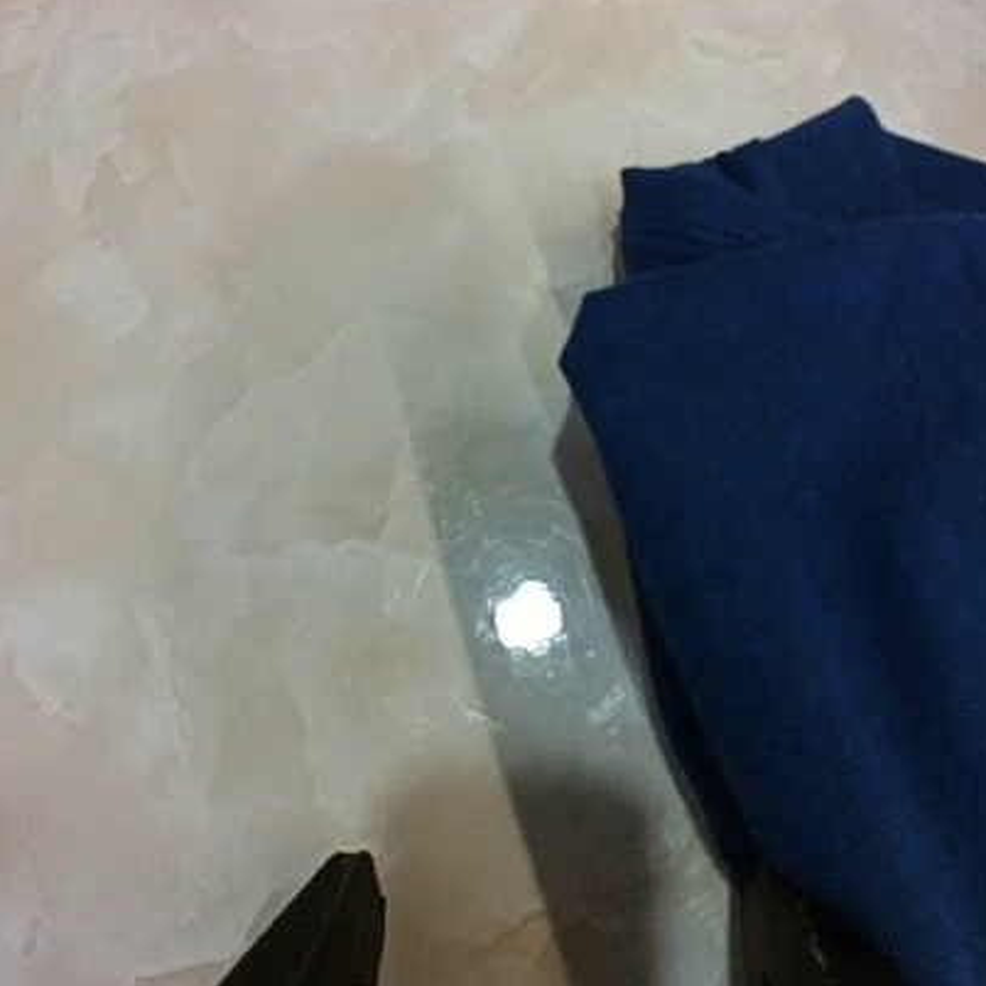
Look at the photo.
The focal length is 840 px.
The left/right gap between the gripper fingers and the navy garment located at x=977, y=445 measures 48 millimeters to the right.
